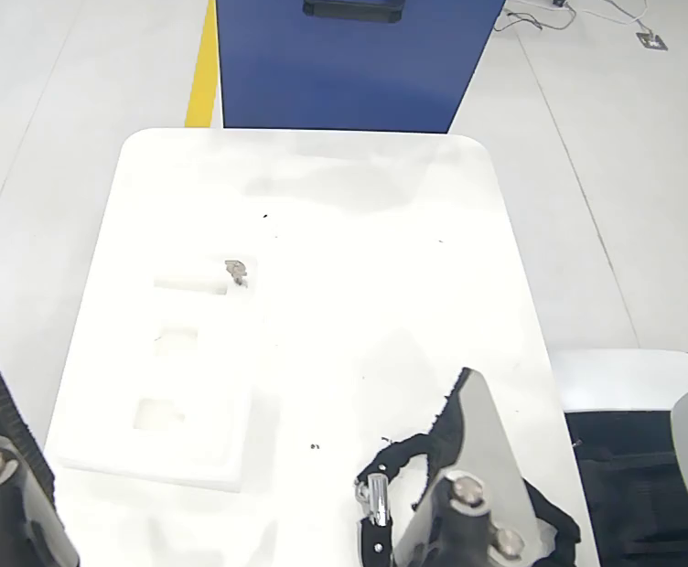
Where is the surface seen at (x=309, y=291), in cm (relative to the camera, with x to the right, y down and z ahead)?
(-4.5, 1.0, 59.8)

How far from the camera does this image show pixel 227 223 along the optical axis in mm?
642

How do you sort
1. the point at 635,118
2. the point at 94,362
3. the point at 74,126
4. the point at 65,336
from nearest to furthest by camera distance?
1. the point at 94,362
2. the point at 65,336
3. the point at 74,126
4. the point at 635,118

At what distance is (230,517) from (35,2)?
269.3 cm

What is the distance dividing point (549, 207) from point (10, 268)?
1.794 m

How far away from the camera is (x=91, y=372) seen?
0.442 m

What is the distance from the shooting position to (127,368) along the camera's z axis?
0.455 meters

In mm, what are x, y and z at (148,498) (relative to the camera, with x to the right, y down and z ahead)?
(-198, 224, 402)

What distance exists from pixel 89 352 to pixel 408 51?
647mm

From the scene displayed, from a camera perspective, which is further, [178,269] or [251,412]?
[178,269]

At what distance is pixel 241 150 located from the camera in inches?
28.90

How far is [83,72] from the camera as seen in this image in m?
1.745

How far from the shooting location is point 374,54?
752 mm

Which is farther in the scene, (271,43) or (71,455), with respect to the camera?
(271,43)

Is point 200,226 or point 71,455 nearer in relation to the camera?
point 71,455

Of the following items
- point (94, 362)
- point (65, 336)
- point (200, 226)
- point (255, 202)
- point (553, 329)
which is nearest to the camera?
point (94, 362)

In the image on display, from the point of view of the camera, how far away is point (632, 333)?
4.839ft

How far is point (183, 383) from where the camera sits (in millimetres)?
458

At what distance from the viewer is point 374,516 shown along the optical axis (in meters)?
0.426

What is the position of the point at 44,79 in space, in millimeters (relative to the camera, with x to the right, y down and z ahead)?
(-1230, -883, 1692)

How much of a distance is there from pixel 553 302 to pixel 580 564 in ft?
3.670

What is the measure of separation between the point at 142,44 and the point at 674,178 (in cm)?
217.2

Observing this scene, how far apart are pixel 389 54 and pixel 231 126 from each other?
0.991 ft
